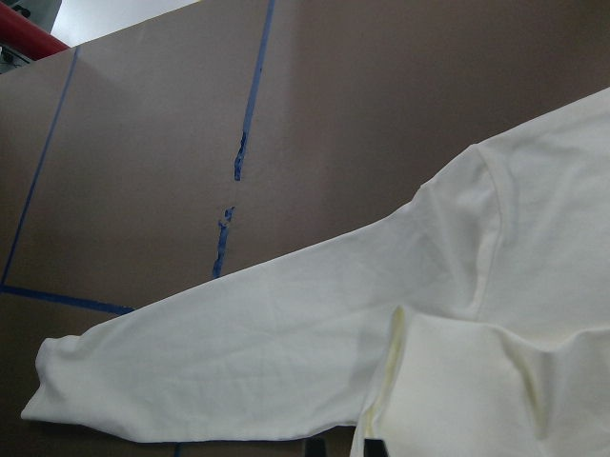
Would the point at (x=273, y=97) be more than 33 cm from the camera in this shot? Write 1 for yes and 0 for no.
1

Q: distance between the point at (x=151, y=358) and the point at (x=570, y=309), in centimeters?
36.2 cm

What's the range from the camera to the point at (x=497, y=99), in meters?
0.326 m

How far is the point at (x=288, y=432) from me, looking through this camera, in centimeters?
33.5 cm

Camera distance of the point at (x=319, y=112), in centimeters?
41.2 cm

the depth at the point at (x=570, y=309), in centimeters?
26.3 cm

